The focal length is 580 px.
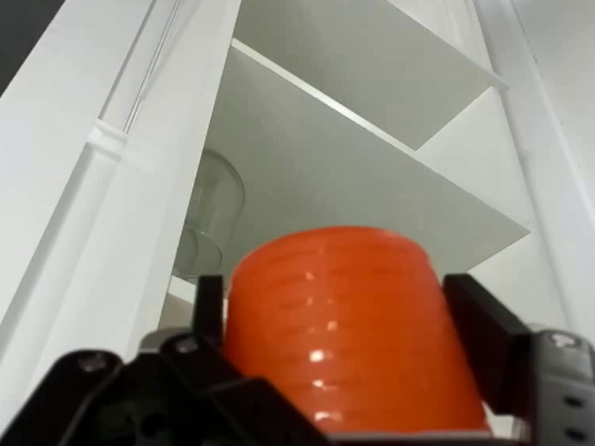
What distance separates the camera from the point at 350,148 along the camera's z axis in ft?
1.742

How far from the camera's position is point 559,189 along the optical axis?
2.871 feet

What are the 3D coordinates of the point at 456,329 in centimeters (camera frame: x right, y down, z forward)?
(4.1, 2.8, 15.6)

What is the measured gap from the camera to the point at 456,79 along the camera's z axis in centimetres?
78.7

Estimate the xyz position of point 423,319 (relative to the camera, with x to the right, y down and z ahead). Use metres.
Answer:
(0.030, 0.023, 0.143)

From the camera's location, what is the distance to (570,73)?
98.0 cm

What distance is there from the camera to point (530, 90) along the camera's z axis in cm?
104.1

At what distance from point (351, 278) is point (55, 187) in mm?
620

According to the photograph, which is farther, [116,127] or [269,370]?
[116,127]

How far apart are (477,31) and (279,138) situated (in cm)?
49.8

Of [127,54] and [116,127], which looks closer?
[116,127]

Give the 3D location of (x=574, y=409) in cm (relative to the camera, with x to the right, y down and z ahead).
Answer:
(4.4, 3.0, 9.9)

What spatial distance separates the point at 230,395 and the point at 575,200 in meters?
0.838

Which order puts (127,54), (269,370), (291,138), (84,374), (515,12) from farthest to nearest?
(515,12)
(127,54)
(291,138)
(269,370)
(84,374)

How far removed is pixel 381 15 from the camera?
720 mm

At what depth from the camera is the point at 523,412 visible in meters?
0.100

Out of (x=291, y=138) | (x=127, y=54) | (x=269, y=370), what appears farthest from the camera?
(x=127, y=54)

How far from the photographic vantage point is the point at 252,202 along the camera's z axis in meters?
0.584

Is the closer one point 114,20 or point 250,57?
point 250,57

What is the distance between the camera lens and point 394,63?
0.767 m

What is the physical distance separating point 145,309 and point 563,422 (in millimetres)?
219

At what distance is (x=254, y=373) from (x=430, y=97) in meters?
0.727

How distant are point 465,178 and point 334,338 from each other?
64.1 centimetres
